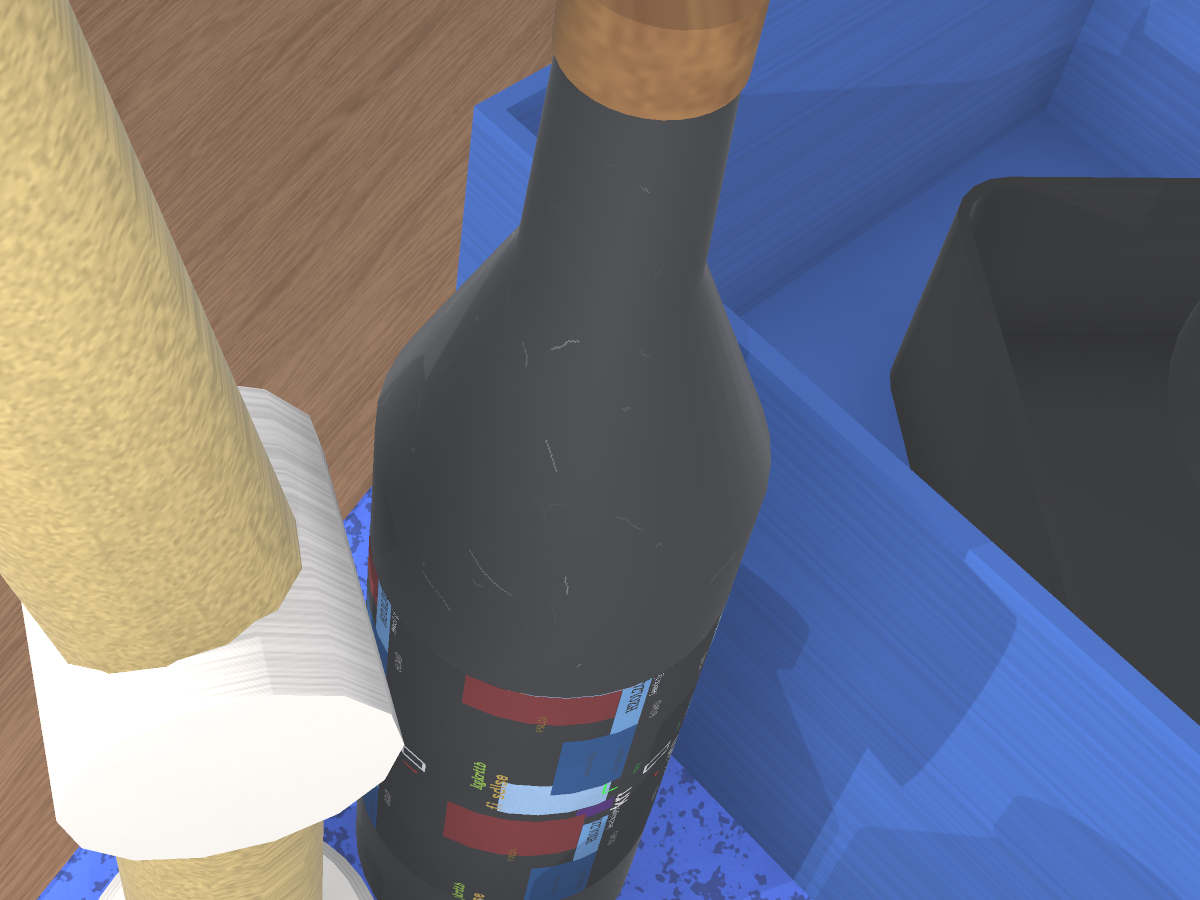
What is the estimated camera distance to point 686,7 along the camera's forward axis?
0.252m

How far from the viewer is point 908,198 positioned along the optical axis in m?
0.651

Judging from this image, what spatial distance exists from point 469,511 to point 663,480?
0.035 metres

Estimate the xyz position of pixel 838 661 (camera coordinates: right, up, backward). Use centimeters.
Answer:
(5.5, -4.9, -42.6)

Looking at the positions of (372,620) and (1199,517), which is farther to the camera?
(1199,517)

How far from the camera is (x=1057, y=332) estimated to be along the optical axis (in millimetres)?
618

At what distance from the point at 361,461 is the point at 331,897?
908 millimetres

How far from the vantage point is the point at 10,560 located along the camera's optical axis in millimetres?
250

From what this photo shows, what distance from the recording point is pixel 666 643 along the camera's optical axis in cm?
35.3

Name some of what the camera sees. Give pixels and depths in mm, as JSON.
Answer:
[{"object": "bottle", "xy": [567, 481], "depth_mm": 315}]

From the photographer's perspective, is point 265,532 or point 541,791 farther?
point 541,791

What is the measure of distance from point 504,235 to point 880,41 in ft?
0.533

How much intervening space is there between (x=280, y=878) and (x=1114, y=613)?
299 mm

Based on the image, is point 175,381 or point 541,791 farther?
point 541,791

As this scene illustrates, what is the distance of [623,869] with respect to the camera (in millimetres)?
469

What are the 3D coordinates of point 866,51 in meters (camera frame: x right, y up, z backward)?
(0.078, 0.117, -0.540)

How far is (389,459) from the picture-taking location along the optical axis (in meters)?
0.338

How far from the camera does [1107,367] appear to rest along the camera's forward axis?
617mm
